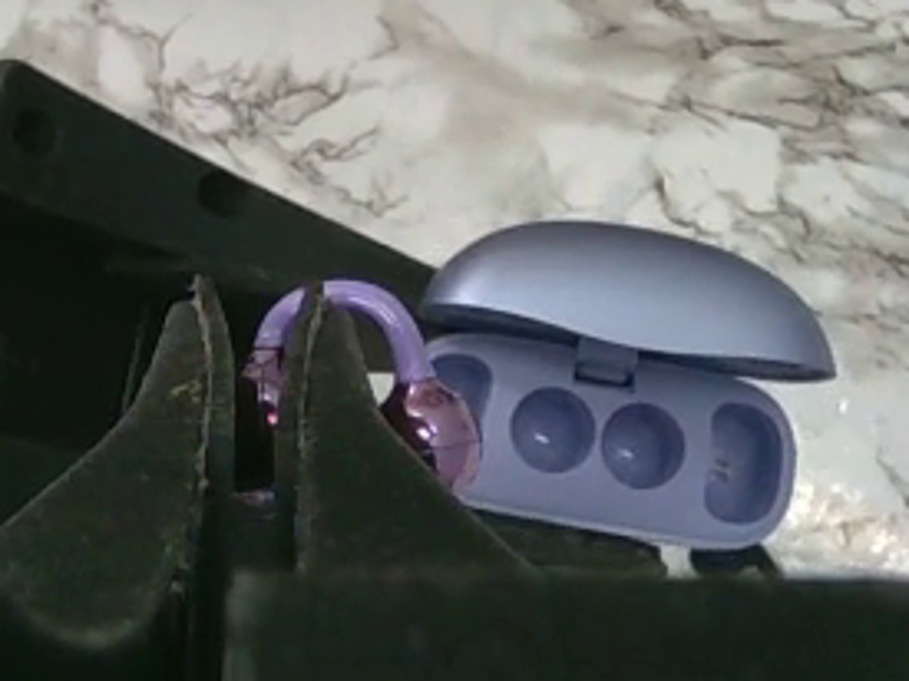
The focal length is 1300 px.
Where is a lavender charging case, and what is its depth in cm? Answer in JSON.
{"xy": [596, 345], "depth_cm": 19.4}
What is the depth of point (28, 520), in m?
0.089
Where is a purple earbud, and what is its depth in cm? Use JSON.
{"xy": [428, 411], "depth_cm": 14.5}
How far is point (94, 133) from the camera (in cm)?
20.2
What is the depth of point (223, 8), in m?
0.542
